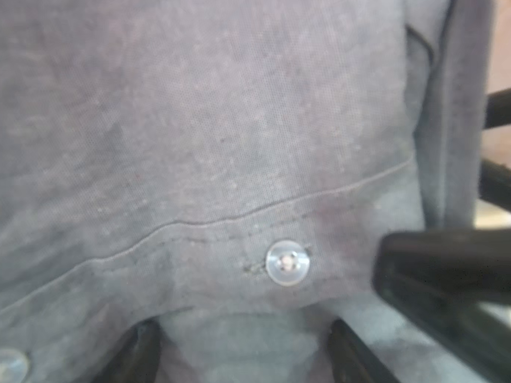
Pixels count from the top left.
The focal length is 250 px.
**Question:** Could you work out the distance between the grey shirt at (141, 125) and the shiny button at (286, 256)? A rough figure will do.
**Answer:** 54mm

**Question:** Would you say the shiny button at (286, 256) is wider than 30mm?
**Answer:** no

